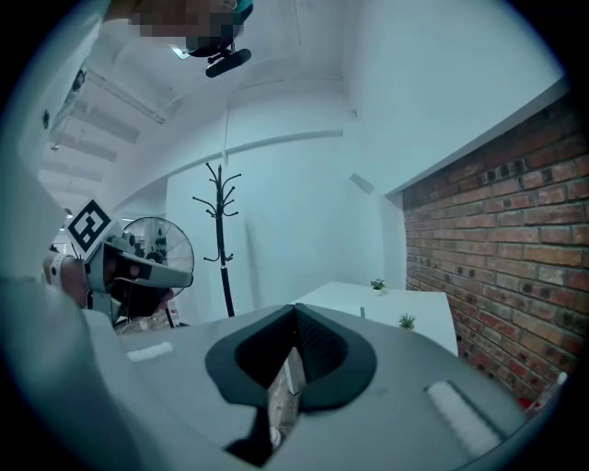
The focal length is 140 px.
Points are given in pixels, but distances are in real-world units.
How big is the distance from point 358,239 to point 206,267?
5.182ft

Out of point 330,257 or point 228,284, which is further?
point 330,257

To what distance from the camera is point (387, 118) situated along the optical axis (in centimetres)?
66.3

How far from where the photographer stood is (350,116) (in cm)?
113.4

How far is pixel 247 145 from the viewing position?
129.8 cm

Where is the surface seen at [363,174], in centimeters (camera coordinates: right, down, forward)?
(57.2, -49.6, 102.1)

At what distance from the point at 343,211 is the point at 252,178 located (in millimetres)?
938

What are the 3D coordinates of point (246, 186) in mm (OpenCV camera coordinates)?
(-480, -487, 1320)

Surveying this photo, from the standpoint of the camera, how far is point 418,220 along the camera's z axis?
76.7cm

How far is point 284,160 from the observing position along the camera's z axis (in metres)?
1.272

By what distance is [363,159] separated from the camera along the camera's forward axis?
40.55 inches

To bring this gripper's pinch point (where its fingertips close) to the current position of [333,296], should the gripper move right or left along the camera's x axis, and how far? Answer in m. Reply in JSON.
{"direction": "right", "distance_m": 0.255}

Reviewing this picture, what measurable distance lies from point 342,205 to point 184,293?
211.0 centimetres

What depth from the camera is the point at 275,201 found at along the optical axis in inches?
50.15

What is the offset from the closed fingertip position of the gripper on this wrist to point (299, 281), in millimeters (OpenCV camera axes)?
(60, 380, 1113)

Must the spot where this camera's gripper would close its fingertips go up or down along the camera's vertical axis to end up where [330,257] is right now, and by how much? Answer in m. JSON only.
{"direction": "down", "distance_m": 0.148}

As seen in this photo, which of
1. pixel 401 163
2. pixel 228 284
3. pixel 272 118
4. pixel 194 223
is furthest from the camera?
pixel 194 223

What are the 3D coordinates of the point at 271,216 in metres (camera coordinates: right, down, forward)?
(-0.203, -0.165, 1.275)

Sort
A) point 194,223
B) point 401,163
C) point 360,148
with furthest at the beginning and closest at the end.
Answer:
point 194,223, point 360,148, point 401,163

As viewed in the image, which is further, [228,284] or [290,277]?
[290,277]

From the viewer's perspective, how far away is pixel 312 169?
1232 millimetres

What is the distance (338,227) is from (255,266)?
85.0 cm

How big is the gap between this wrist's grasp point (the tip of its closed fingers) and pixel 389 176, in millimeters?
1117

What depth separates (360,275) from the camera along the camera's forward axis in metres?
1.139

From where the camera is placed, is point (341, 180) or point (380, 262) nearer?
point (380, 262)

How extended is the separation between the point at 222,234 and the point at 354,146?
1399 mm

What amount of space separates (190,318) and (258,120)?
2591 millimetres
